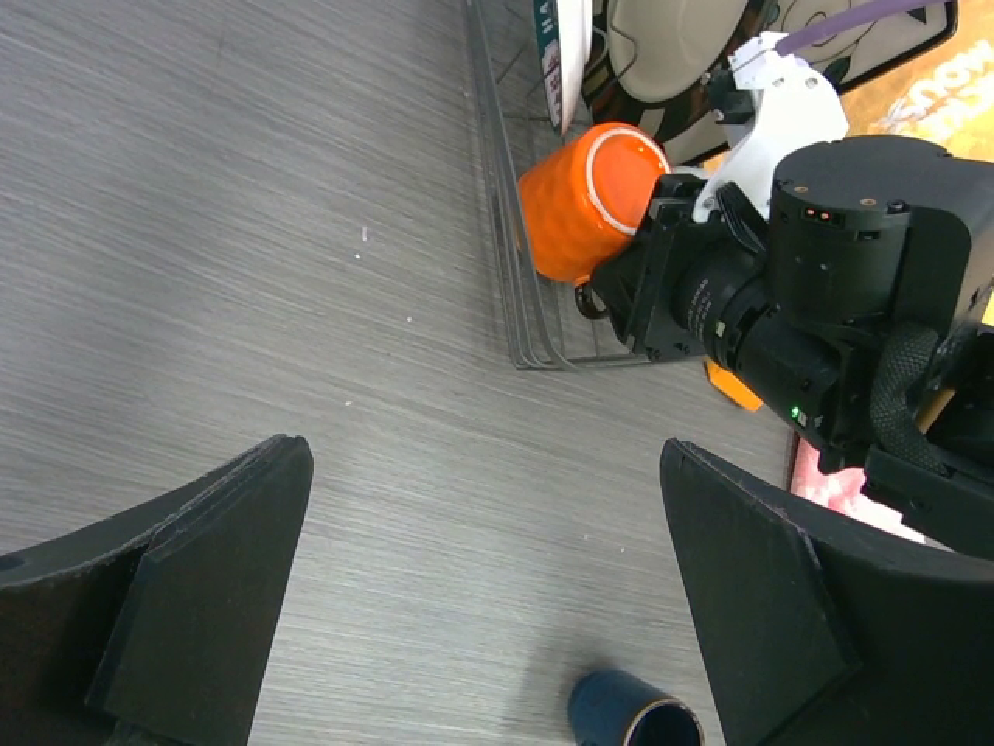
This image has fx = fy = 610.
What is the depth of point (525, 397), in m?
0.46
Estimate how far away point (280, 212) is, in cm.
40.5
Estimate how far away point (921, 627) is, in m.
0.06
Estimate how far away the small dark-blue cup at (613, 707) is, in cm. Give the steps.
Real size ~ 8.3 cm
Edges: (569, 707), (687, 707)
Apparent size = 687 - 569 = 118 px
Depth = focal length * real size / apparent size = 610 * 8.3 / 118 = 42.9 cm
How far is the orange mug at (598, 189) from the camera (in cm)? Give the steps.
Real size ~ 10.5 cm
Edges: (531, 249), (653, 141)
Apparent size = sqrt((653 - 531)**2 + (249 - 141)**2) = 163 px
Depth = focal length * real size / apparent size = 610 * 10.5 / 163 = 39.3 cm
